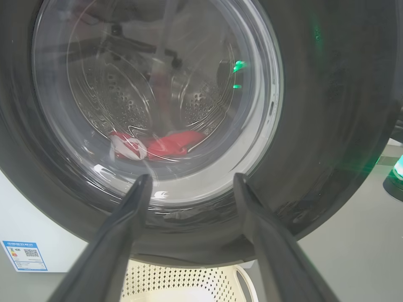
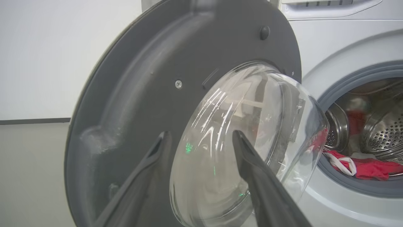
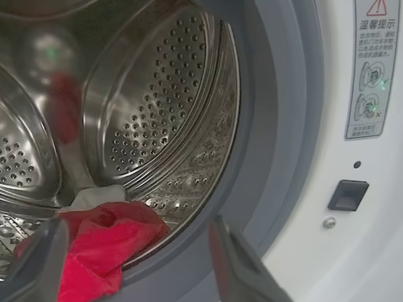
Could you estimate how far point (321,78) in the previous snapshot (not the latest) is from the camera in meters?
Point (321,78) in the previous snapshot (not the latest) sits about 0.387 meters away.
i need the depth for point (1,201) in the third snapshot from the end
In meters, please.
0.344 meters from the camera.
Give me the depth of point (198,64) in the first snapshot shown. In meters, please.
Maybe 0.345 meters.
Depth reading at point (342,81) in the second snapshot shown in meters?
Somewhere near 0.364 meters.
